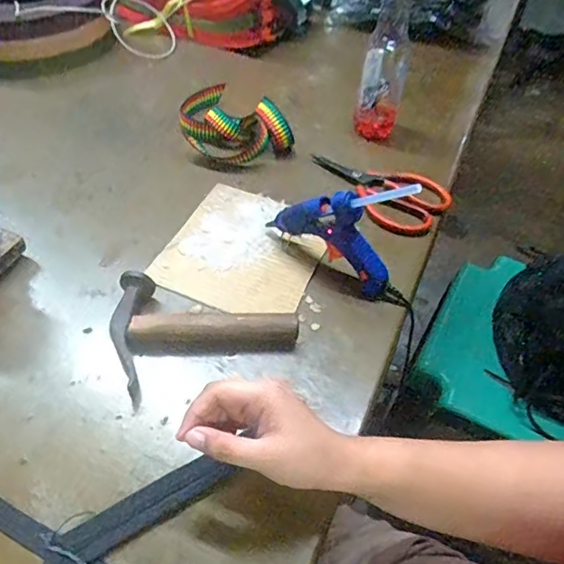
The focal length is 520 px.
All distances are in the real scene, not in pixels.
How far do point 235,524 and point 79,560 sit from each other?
0.11 meters

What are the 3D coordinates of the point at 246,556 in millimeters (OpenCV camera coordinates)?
(-25, 195, 353)

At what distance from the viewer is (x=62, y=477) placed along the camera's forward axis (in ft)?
1.26

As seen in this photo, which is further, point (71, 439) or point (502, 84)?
point (502, 84)

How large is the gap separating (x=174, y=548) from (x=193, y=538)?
0.01 meters

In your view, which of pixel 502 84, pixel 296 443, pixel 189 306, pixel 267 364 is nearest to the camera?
pixel 296 443

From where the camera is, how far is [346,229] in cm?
49.7

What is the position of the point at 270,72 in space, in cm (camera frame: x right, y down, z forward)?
(-1.8, -31.1, 81.3)

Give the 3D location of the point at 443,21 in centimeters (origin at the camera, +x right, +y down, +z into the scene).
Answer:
(25.8, -41.3, 87.9)

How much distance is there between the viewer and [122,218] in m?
0.58

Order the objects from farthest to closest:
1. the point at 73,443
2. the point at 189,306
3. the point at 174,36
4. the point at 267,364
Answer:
the point at 174,36, the point at 189,306, the point at 267,364, the point at 73,443

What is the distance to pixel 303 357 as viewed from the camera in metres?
0.47

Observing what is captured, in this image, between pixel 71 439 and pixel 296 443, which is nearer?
pixel 296 443

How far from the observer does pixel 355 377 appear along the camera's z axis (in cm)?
46.2

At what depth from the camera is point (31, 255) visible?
0.53 metres

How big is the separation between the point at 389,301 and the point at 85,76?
55.7 cm

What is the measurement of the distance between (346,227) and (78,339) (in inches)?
10.60

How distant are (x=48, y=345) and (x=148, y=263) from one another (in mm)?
130

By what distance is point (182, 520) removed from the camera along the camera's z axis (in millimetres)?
366

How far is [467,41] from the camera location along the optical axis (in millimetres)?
913

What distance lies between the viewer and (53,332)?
0.48m

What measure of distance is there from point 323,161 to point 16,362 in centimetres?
42.0

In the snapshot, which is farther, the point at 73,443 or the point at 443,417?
the point at 443,417
